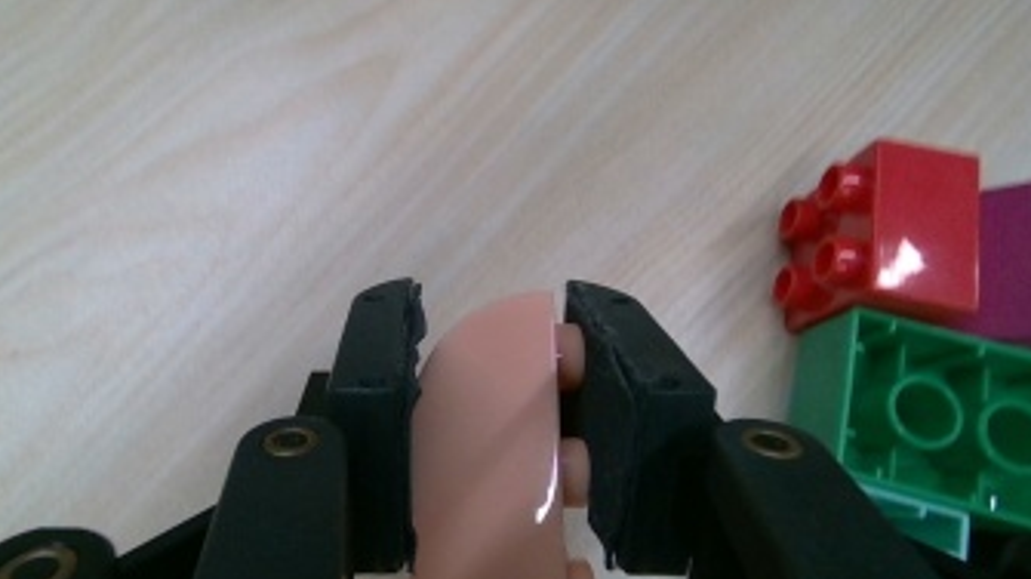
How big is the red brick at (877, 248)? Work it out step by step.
True span: about 3.3 cm
Endpoints: (877, 140), (877, 309)
Apparent span = 309 - 140 = 169 px
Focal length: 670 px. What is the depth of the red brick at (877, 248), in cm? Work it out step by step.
Distance = focal length * true span / apparent span = 670 * 3.3 / 169 = 13.1 cm
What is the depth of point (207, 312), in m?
0.152
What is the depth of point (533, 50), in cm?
17.0
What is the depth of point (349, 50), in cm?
17.0
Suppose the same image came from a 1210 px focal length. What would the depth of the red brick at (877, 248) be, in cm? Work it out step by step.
Distance = focal length * true span / apparent span = 1210 * 3.3 / 169 = 23.6 cm
